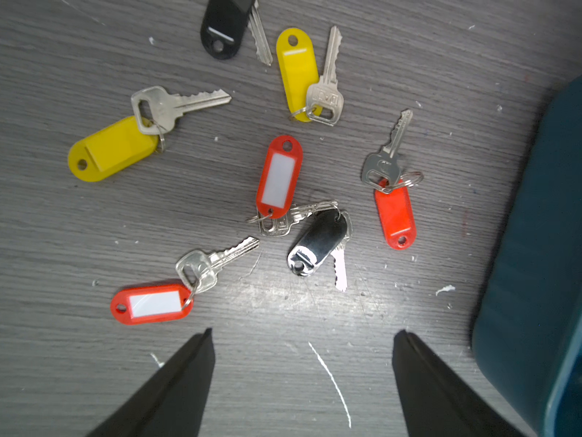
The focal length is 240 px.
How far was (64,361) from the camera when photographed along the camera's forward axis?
0.522ft

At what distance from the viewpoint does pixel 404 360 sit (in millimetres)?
87

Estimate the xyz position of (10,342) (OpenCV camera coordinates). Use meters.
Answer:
(-0.169, 0.070, 0.153)

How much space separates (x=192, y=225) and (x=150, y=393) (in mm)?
100

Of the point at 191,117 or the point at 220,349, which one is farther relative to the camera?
the point at 220,349

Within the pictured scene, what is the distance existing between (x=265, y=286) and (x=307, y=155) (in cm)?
8.6

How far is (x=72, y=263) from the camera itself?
150 mm

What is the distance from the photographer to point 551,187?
13.9 cm

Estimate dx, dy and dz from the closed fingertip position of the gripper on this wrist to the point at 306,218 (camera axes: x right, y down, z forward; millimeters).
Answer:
(8, -48, 65)

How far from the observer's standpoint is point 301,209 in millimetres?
159

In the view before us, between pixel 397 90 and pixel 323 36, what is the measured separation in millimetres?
56

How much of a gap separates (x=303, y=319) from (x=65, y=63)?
0.653 feet

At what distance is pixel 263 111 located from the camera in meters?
0.148

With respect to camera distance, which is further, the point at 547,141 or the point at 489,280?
the point at 489,280

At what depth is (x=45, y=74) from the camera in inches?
5.19

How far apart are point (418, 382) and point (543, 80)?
0.215m

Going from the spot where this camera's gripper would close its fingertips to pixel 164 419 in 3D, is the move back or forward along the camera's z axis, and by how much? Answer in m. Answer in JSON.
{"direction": "back", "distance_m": 0.029}

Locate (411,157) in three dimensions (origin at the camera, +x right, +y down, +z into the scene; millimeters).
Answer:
(82, -39, 163)

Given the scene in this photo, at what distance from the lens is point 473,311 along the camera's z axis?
18.9 centimetres

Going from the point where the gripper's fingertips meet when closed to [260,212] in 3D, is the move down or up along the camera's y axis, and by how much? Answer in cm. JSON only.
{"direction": "up", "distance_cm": 5.1}

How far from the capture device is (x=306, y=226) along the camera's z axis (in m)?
0.163

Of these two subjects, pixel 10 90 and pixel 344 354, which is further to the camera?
pixel 344 354

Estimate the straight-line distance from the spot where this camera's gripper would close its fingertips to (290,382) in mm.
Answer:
106

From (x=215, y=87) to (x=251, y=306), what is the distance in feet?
0.431

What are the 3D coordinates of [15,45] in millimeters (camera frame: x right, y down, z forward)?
(-144, -84, 128)
